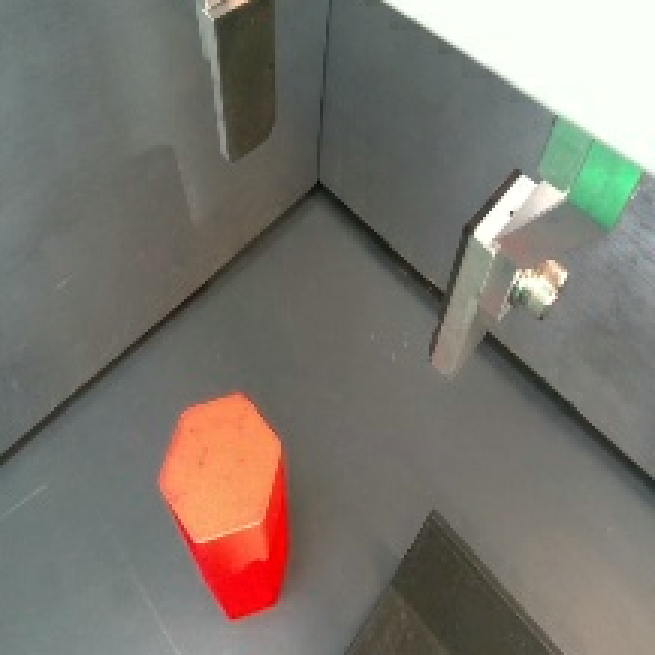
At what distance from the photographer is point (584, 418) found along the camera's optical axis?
32.4cm

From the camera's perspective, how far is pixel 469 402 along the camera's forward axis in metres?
0.326

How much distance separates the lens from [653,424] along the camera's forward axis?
0.970ft

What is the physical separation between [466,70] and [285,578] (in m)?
0.279

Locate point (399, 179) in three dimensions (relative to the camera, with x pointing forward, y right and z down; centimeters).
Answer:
(37.3, 5.7, -8.7)

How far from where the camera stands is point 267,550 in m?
0.205

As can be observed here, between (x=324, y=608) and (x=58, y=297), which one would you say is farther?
(x=58, y=297)

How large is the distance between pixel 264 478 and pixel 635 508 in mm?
243

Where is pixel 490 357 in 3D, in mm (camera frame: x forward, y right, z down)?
(343, 116, 16)

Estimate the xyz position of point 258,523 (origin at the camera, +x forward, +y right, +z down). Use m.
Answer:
(0.183, -0.027, 0.057)

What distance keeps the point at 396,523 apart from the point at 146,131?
0.843ft

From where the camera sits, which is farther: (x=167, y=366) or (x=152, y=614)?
(x=167, y=366)

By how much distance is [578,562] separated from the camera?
28.0cm

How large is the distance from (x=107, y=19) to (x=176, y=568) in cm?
26.5

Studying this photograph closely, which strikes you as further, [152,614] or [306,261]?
[306,261]

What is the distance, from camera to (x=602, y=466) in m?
0.308

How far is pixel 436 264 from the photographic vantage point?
36.1 centimetres

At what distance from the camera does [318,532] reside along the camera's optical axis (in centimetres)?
28.2

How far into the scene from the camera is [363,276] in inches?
14.72

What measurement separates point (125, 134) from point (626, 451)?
1.187 feet

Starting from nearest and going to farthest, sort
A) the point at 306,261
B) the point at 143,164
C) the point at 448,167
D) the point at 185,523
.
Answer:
the point at 185,523 → the point at 143,164 → the point at 448,167 → the point at 306,261

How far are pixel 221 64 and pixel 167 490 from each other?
0.124 m

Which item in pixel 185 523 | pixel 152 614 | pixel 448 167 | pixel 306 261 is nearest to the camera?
pixel 185 523
